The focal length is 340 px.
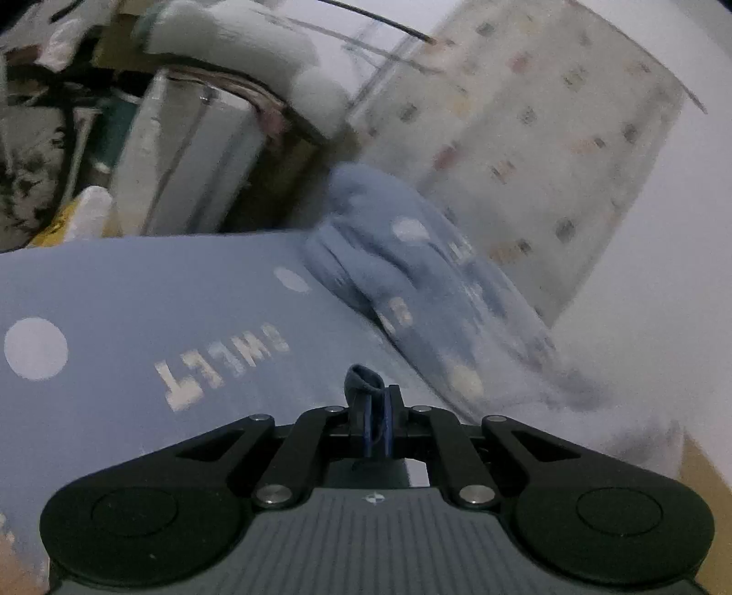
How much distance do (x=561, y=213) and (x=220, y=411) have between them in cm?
130.1

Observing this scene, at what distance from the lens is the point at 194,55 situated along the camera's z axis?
64.8 cm

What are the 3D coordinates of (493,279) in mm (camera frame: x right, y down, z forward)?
(335, -104, 938)

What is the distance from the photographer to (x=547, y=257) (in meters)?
1.210

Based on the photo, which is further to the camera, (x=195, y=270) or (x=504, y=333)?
(x=504, y=333)

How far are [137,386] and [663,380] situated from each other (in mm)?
1757

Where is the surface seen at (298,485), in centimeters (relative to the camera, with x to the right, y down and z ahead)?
(-1.6, 3.4, 6.2)

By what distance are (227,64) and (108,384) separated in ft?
2.991

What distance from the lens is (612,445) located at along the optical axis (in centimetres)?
72.4

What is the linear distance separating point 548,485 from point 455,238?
3.120 feet

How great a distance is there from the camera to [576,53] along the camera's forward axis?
94.3 centimetres

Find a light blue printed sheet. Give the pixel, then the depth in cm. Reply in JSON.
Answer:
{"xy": [137, 311], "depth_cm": 39.2}

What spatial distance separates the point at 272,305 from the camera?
2.100 feet

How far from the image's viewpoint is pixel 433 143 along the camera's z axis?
4.057 feet

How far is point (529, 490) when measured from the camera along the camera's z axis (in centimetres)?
5.7

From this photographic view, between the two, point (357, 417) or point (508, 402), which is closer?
point (357, 417)

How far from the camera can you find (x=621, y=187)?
1.049m

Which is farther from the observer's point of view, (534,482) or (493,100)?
(493,100)
